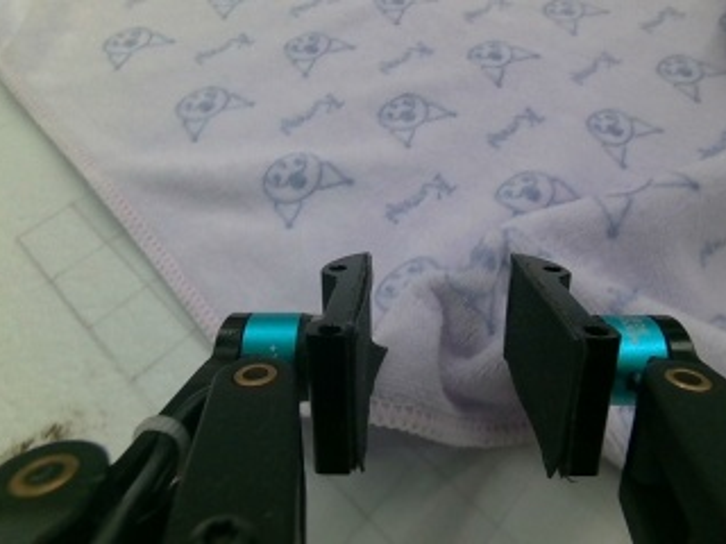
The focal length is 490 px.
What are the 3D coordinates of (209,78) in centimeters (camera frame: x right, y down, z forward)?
(-6.4, -8.1, 21.0)

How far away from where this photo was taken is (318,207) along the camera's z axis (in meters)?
0.169

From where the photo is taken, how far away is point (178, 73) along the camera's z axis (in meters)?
0.212

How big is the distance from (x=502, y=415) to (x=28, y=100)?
8.58 inches

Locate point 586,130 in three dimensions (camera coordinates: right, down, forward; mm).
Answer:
(86, -54, 183)

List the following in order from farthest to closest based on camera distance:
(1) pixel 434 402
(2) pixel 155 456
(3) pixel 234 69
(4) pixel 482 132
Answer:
1. (3) pixel 234 69
2. (4) pixel 482 132
3. (1) pixel 434 402
4. (2) pixel 155 456

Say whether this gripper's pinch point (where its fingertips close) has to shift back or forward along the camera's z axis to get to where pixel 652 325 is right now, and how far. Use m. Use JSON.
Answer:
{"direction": "back", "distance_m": 0.032}

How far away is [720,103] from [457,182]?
11.7cm

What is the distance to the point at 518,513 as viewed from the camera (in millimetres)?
115

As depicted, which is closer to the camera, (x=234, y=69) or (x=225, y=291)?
(x=225, y=291)

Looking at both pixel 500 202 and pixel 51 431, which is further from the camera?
pixel 500 202

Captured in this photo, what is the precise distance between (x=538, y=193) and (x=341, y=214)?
0.068m

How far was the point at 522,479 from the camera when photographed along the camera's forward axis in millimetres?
119

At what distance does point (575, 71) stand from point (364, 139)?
0.319ft

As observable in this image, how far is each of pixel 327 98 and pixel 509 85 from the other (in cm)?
7.5

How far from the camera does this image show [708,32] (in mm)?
214

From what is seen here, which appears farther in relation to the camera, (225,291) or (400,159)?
(400,159)

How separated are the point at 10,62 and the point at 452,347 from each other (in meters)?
0.231

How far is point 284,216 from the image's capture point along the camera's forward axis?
168mm

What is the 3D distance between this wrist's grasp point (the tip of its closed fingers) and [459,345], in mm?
11

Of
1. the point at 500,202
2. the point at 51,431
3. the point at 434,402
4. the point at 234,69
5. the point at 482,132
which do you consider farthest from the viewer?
the point at 234,69

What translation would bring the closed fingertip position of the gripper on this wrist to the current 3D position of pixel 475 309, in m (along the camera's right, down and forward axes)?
(0.011, 0.002, 0.005)

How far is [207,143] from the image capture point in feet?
0.617

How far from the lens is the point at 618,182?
16.8cm

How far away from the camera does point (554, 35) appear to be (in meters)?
0.217

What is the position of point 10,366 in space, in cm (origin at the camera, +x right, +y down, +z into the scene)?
(-9.8, 2.6, 14.3)

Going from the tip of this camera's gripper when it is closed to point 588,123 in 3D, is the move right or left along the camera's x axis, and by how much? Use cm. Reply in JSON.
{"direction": "right", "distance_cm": 7.1}
